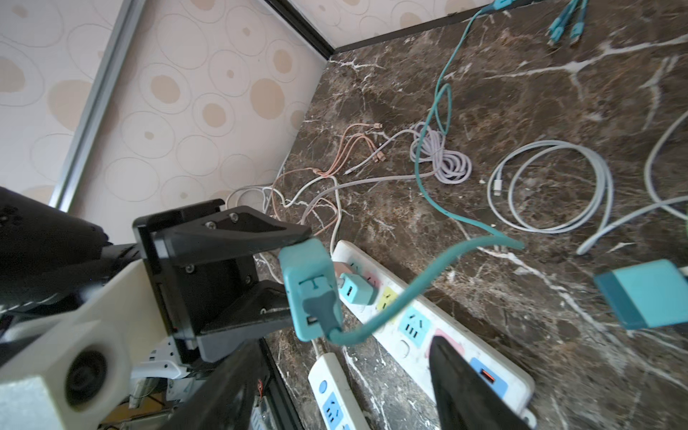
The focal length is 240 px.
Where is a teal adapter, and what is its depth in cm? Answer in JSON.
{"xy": [306, 264], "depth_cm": 11.9}
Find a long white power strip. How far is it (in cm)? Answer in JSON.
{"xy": [340, 409], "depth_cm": 33.9}
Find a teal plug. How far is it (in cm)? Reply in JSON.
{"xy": [357, 291], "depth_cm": 31.9}
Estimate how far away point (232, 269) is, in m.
0.187
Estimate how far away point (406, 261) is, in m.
0.360
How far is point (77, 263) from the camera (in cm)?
16.3
